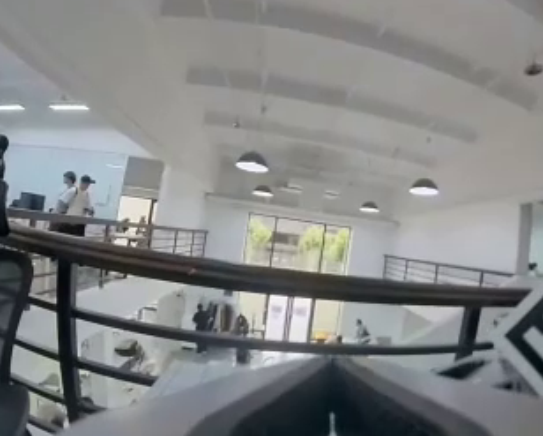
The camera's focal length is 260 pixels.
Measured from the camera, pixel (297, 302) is 272.3 in away.
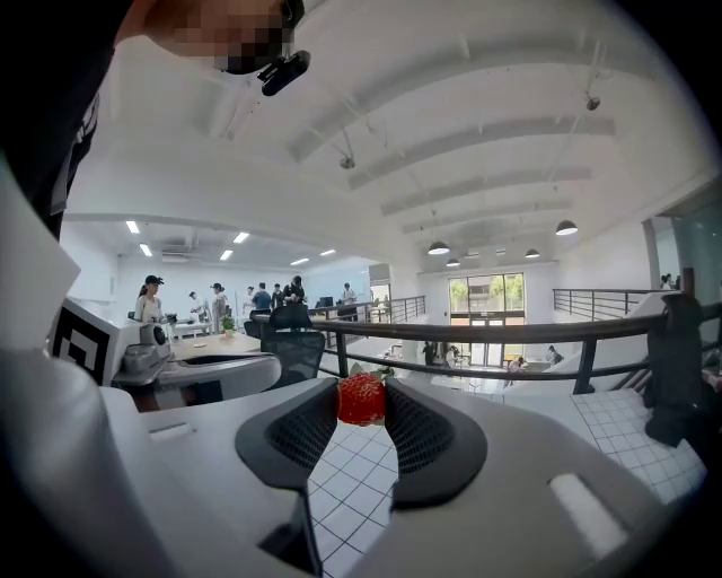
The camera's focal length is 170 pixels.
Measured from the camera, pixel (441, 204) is 159.3 in away.
